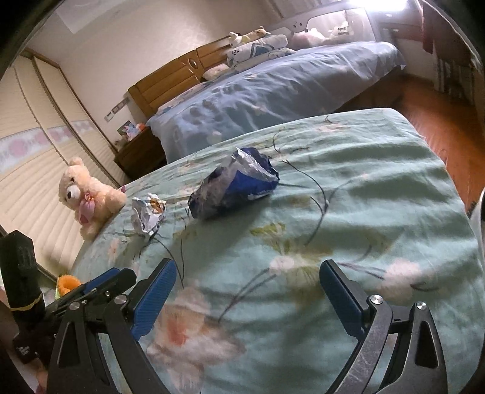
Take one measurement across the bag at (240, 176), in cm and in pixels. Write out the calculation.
Physical size ≈ 10.1 cm
Endpoints: (188, 199), (271, 163)
Size in the image = √((271 - 188)² + (199 - 163)²) = 90 px
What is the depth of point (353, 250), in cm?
11.7
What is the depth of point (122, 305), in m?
0.06
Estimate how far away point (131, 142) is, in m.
1.64
